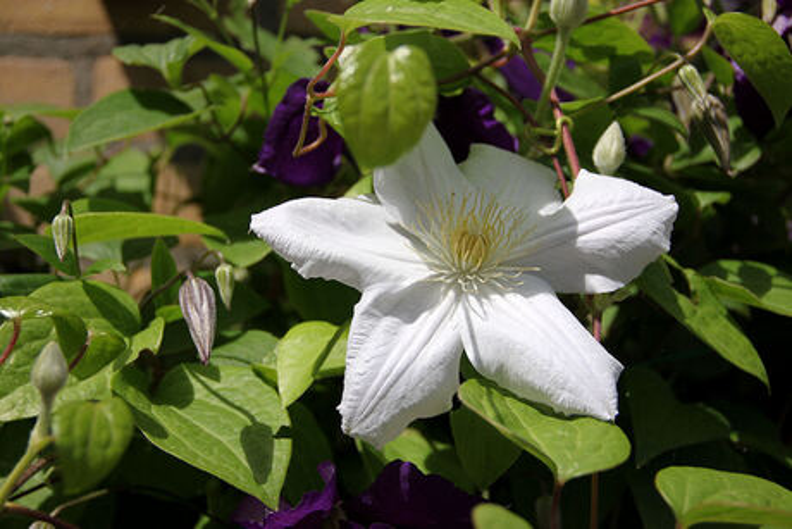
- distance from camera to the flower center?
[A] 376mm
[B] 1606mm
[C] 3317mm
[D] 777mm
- [A]
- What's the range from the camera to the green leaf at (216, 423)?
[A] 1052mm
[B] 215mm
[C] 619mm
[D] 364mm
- [D]
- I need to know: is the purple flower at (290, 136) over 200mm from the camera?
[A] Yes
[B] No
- [A]
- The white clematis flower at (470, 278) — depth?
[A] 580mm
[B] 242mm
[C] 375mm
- [C]
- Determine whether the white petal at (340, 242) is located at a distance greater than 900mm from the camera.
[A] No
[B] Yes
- [A]
